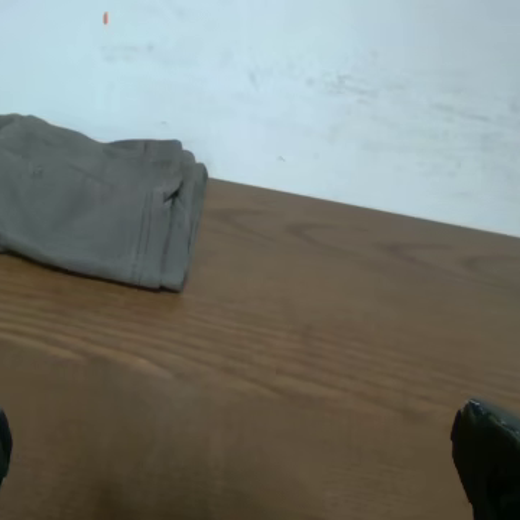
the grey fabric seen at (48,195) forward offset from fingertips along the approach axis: 343 mm.
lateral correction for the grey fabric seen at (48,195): Left.
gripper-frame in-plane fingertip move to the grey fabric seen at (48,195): Left 171 mm, then down 64 mm.
